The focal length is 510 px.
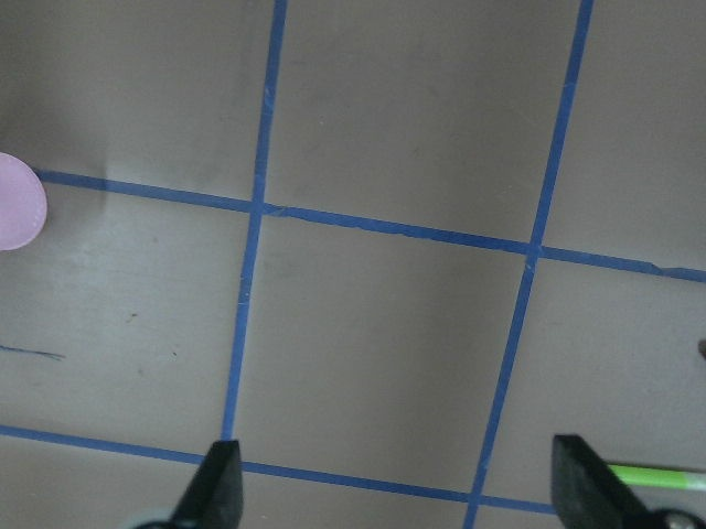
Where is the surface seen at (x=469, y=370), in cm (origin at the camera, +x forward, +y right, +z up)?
(45.4, 9.8, -9.8)

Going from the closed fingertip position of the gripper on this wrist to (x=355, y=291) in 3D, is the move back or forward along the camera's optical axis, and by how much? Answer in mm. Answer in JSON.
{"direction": "forward", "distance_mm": 282}

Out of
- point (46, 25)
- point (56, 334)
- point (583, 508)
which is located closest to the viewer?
point (583, 508)

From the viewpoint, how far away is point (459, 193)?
425 millimetres

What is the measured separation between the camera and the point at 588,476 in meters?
0.123

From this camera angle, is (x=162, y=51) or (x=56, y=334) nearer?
(x=162, y=51)

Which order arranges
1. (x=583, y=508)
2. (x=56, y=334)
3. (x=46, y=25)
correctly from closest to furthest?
(x=583, y=508) → (x=46, y=25) → (x=56, y=334)

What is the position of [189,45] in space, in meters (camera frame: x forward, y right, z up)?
(0.405, -0.135, 0.171)

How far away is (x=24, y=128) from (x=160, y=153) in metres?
0.113

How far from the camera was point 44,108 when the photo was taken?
414 mm

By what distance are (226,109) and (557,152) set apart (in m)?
0.272

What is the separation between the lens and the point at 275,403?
0.461m

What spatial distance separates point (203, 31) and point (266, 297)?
22.1 cm

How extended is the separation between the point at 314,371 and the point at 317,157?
188mm

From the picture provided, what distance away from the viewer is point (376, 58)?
0.406 meters

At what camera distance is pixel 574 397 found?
45.9cm

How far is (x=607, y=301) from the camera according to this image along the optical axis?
0.442 meters

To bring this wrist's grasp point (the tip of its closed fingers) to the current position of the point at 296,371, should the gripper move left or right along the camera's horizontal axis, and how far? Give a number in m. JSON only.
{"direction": "left", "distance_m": 0.067}

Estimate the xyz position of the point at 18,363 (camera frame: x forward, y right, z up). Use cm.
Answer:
(45.5, -30.6, -9.1)

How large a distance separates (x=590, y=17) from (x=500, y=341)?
0.273 metres

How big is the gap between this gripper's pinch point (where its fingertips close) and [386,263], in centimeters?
28.3

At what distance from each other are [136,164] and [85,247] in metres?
0.085

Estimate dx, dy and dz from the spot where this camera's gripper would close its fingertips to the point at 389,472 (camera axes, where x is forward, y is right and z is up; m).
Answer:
(0.313, 0.017, -0.136)

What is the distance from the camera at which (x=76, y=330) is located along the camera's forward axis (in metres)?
0.449

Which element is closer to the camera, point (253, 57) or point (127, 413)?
point (253, 57)

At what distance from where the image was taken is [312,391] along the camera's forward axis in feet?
1.505
